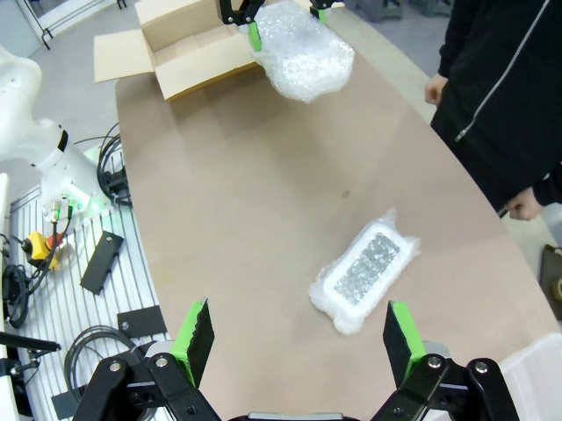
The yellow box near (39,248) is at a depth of 61.5 centimeters.
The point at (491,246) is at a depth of 46.7 centimeters.
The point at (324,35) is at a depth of 29.2 centimeters.
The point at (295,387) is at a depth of 40.7 centimeters.
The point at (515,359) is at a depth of 31.6 centimeters.
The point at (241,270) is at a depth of 48.9 centimeters.
